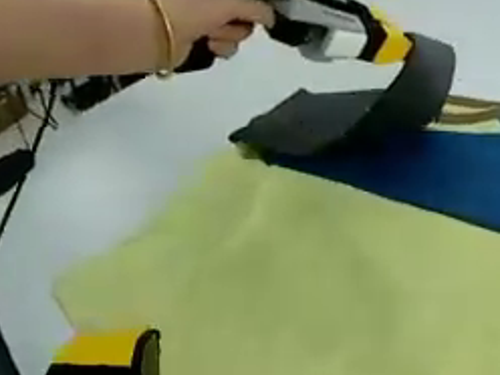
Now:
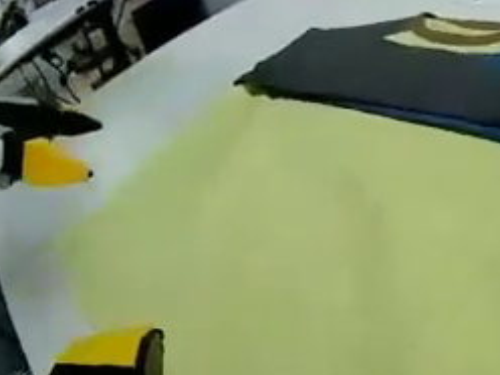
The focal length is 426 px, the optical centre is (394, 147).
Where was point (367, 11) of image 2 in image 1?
[329, 69]
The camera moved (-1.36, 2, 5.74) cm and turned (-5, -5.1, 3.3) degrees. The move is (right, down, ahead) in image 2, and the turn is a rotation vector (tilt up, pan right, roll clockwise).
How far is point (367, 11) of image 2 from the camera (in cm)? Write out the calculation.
Match in image 1: (329, 69)
Lens distortion: too large to triangulate
Estimated depth ≈ 54.9 cm
